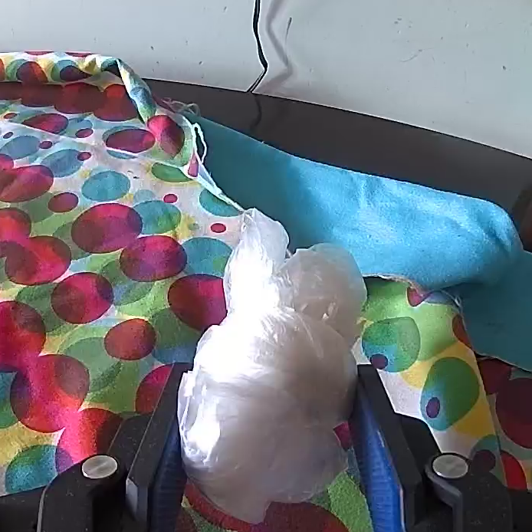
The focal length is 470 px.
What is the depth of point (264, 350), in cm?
9.7
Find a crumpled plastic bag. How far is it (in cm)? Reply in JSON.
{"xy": [274, 372], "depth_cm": 9.4}
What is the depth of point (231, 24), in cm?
28.7
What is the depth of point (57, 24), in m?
0.295
